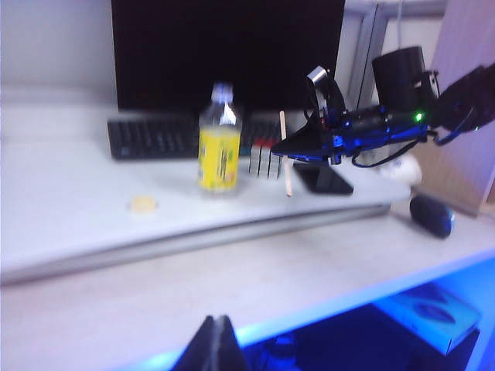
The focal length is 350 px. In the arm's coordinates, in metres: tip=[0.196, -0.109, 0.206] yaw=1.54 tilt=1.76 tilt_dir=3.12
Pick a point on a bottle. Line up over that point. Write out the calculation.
Bottle: pixel (220, 124)
Going straight down, the gripper lands: below the image
Error right in the image ≈ -0.042 m
Error up in the image ≈ 0.440 m
Image right, in the arm's axes = (cos(yaw), sin(yaw)) = (cos(1.54), sin(1.54)) = (0.031, 1.000)
Image up, in the arm's axes = (-sin(yaw), cos(yaw)) = (-1.000, 0.031)
Move = error right · image right + error up · image up = -0.042 · (0.031, 1.000) + 0.440 · (-1.000, 0.031) = (-0.441, -0.028) m
Goal = tip + move = (0.196, -0.109) + (-0.441, -0.028) = (-0.245, -0.137) m
Length of the move = √((-0.441)² + (-0.028)²) = 0.442 m
Already lined up (within 0.02 m)? 0.442 ≥ 0.02, so no
